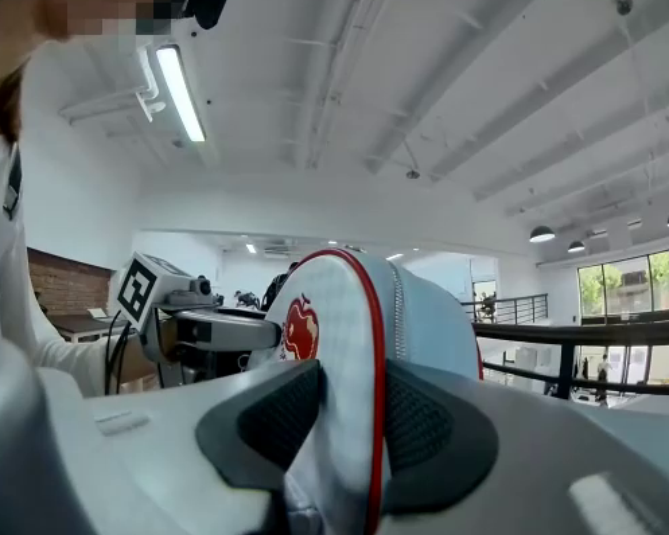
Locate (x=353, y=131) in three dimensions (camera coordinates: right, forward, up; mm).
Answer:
(277, 2828, 2163)

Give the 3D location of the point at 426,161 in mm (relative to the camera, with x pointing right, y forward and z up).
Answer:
(1857, 3617, 2162)

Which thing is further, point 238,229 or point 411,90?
point 238,229

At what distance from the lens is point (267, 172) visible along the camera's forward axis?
335.3 centimetres

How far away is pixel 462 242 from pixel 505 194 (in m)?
1.897

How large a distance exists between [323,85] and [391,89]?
93.0 cm

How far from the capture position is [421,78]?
6.026 ft

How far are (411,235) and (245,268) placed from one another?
564.1cm

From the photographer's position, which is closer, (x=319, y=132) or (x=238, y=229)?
(x=319, y=132)

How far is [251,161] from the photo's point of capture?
129.53 inches

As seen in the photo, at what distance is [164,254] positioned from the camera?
358.1cm

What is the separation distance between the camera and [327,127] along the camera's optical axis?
2460mm

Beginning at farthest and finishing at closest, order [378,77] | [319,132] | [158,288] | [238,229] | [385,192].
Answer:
1. [385,192]
2. [238,229]
3. [319,132]
4. [378,77]
5. [158,288]

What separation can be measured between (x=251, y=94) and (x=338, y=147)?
5.345ft

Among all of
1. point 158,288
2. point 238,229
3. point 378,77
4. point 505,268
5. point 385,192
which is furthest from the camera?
point 505,268

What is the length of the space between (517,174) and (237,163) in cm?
588.8

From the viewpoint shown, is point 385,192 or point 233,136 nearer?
point 233,136

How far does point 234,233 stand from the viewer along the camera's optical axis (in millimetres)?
3154

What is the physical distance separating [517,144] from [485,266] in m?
3.973

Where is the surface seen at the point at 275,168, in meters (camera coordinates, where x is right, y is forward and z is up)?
(-1.089, 3.395, 1.780)

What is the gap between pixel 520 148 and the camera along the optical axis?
2680mm

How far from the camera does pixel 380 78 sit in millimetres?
1899

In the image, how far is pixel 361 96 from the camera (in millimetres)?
2172
